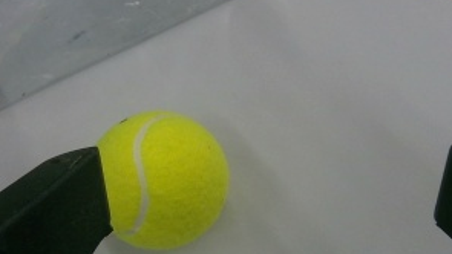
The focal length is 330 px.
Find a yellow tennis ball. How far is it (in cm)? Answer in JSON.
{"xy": [163, 158], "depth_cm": 13.9}
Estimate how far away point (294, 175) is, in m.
0.202
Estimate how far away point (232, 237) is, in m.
0.184
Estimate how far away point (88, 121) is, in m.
0.220
